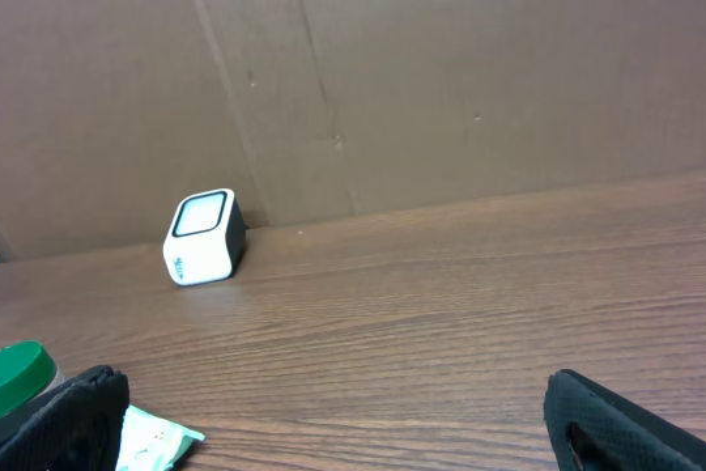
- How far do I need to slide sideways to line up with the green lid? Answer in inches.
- left by 10.0 inches
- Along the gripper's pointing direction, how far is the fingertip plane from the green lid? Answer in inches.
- 6.9 inches
